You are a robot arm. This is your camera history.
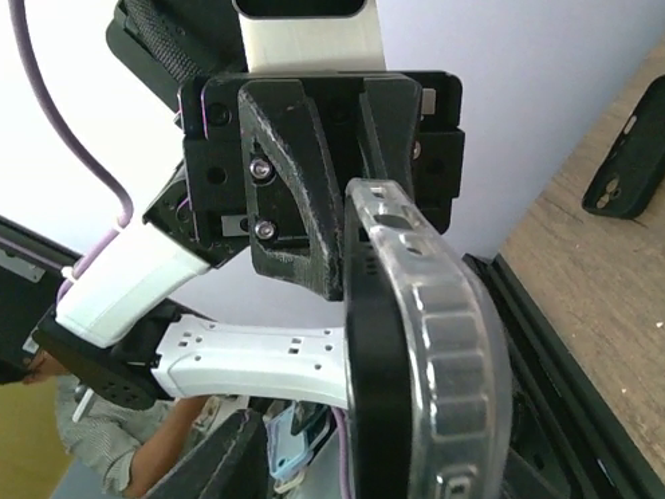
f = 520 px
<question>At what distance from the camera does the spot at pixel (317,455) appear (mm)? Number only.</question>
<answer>844</answer>
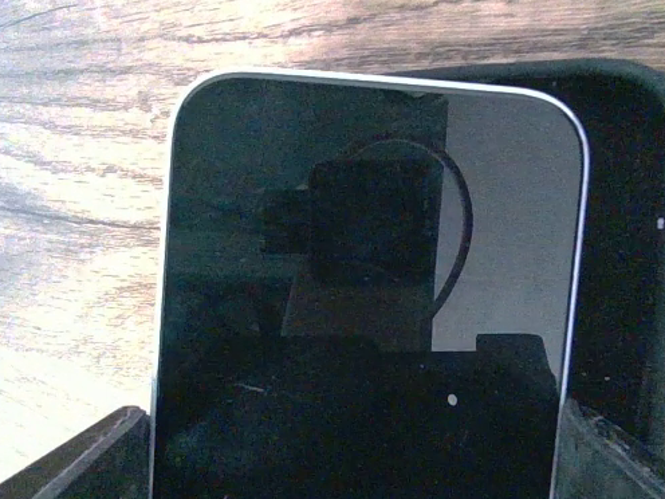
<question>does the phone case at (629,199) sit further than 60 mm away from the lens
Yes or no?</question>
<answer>yes</answer>
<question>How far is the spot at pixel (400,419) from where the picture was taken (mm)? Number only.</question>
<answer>89</answer>
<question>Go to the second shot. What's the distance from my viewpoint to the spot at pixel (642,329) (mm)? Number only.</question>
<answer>88</answer>
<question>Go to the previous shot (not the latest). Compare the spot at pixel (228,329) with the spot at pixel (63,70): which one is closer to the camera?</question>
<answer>spot at pixel (228,329)</answer>
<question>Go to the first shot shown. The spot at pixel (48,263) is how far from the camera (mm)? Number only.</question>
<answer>732</answer>
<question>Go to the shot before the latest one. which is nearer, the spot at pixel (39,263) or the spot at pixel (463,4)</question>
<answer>spot at pixel (463,4)</answer>
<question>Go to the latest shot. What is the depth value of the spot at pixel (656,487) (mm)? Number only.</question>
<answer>64</answer>
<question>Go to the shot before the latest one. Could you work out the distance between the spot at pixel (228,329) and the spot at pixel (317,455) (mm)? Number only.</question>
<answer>471</answer>
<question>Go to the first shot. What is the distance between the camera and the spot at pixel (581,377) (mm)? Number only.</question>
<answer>422</answer>
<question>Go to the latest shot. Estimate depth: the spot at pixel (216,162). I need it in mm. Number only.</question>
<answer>91</answer>
